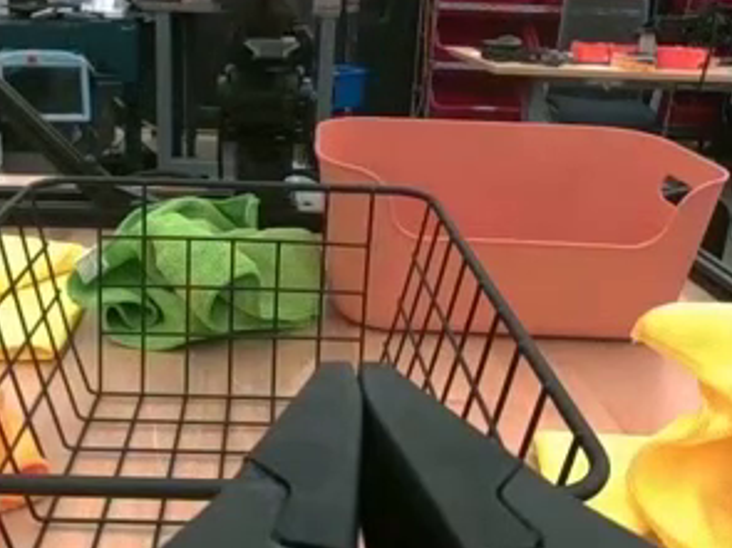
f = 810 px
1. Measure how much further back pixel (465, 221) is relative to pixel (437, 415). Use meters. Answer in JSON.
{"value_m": 0.590}
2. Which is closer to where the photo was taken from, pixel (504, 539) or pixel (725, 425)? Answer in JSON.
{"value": "pixel (504, 539)"}
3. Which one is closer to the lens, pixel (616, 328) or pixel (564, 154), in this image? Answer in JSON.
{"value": "pixel (616, 328)"}
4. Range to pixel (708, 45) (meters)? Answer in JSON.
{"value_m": 3.333}
